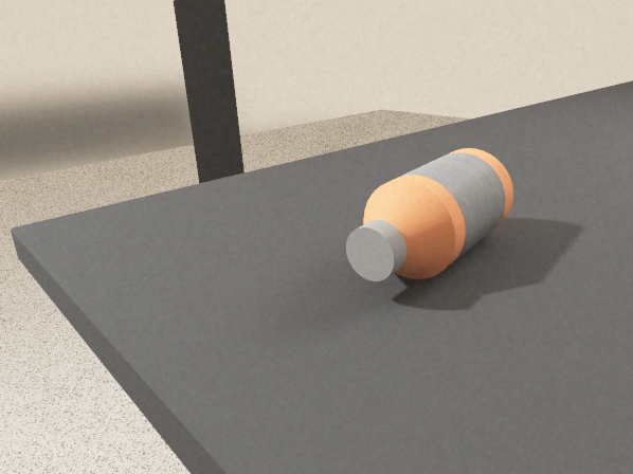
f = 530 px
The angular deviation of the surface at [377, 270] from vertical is 0°.
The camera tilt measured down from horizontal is 21°.
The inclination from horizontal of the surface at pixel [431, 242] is 87°.
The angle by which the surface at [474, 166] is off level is 30°.
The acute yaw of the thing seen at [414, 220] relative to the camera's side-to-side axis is 51°.
